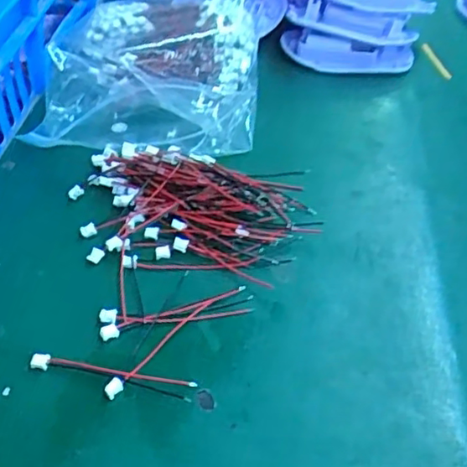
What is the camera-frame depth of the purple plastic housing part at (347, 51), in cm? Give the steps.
Edges: (280, 44), (412, 65)
Real size parallel to the image plane ≈ 10.0 cm
Apparent size = √((412 − 280)² + (65 − 44)²) = 134 px
Focal length ≈ 600 px
Distance = focal length × real size ÷ apparent size = 600 × 10.0 ÷ 134 = 44.8 cm
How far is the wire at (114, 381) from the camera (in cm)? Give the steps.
Edges: (29, 367), (187, 398)
Real size parallel to the image plane ≈ 6.7 cm
Apparent size = √((187 − 29)² + (398 − 367)²) = 161 px
Distance = focal length × real size ÷ apparent size = 600 × 6.7 ÷ 161 = 25.0 cm
